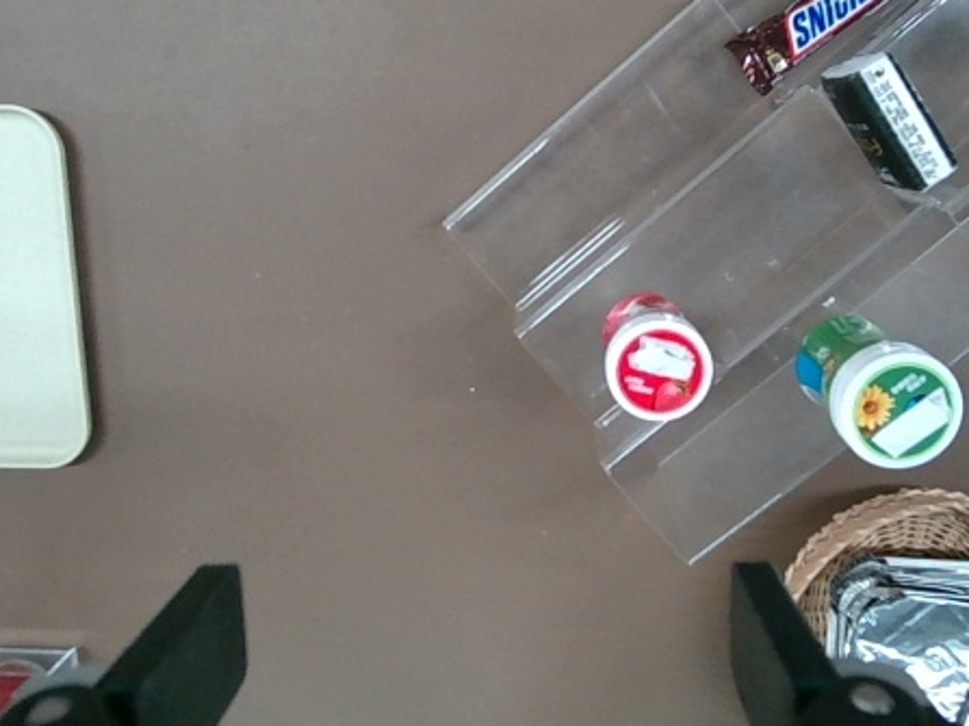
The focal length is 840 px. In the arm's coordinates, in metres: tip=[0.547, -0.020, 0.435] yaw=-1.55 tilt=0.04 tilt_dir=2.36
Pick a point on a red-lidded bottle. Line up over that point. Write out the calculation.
Red-lidded bottle: at (655, 365)
Spot straight below the gripper: (551, 259)
Error right in the picture ≈ 0.056 m
Error up in the picture ≈ -0.032 m
Picture right, in the arm's axes = (cos(yaw), sin(yaw)) = (cos(-1.55), sin(-1.55)) = (0.021, -1.000)
Picture up, in the arm's axes = (-sin(yaw), cos(yaw)) = (1.000, 0.021)
Move = error right * picture right + error up * picture up = 0.056 * (0.021, -1.000) + (-0.032) * (1.000, 0.021) = (-0.031, -0.057) m
Goal = tip + move = (0.547, -0.020) + (-0.031, -0.057) = (0.516, -0.077) m
Distance to move = sqrt((-0.031)^2 + (-0.057)^2) = 0.065 m
Lined up before moving (within 0.02 m)? 0.065 >= 0.02, so no
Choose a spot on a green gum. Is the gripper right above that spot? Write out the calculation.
Green gum: at (889, 404)
Spot straight below the gripper: (551, 259)
Error right in the picture ≈ 0.152 m
Error up in the picture ≈ -0.035 m
Picture right, in the arm's axes = (cos(yaw), sin(yaw)) = (cos(-1.55), sin(-1.55)) = (0.021, -1.000)
Picture up, in the arm's axes = (-sin(yaw), cos(yaw)) = (1.000, 0.021)
Move = error right * picture right + error up * picture up = 0.152 * (0.021, -1.000) + (-0.035) * (1.000, 0.021) = (-0.032, -0.153) m
Goal = tip + move = (0.547, -0.020) + (-0.032, -0.153) = (0.515, -0.173) m
Distance to move = sqrt((-0.032)^2 + (-0.153)^2) = 0.156 m
Lined up (within 0.02 m)? 0.156 >= 0.02, so no
